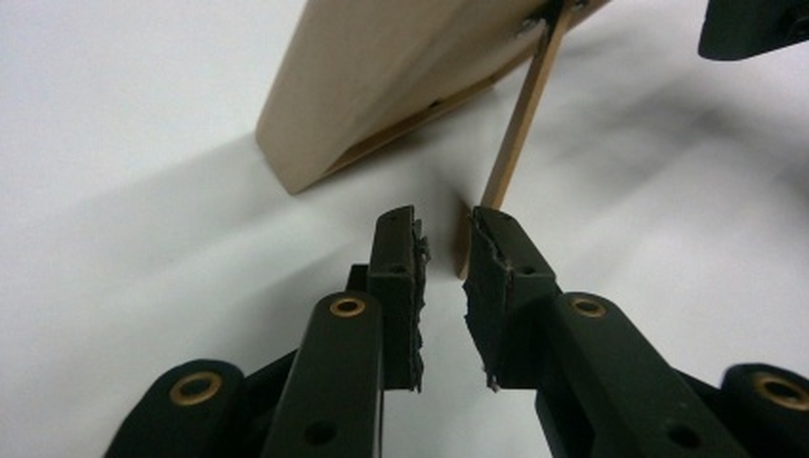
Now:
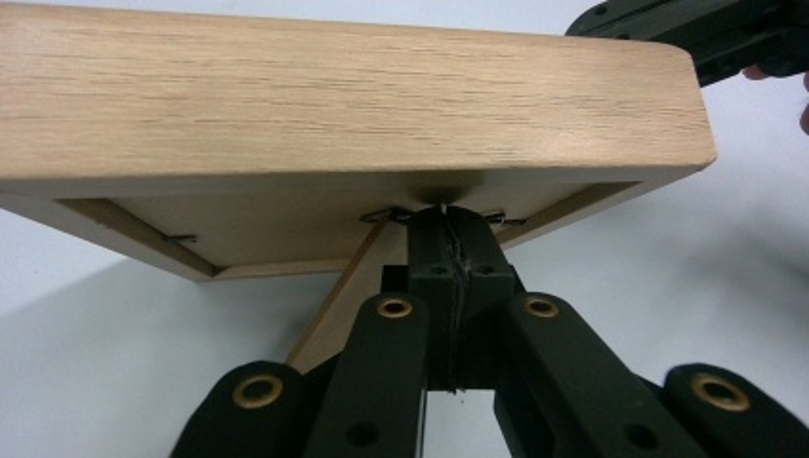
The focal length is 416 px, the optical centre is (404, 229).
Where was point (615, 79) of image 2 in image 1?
out of view
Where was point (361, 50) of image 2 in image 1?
out of view
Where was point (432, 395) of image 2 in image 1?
hidden
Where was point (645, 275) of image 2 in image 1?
[699, 183]
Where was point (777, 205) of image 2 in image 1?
out of view
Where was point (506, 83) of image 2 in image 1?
out of view
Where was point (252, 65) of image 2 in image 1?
out of view
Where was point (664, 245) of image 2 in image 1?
[716, 160]
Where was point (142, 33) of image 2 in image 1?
out of view
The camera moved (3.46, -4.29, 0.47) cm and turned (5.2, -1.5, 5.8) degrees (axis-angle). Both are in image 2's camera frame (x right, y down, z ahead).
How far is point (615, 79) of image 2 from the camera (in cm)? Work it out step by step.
In image 1: out of view, so can't triangulate
Depth by eye ≈ 7.8 cm
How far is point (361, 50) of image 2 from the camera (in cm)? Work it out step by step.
In image 1: out of view, so can't triangulate
Depth by eye ≈ 6.9 cm
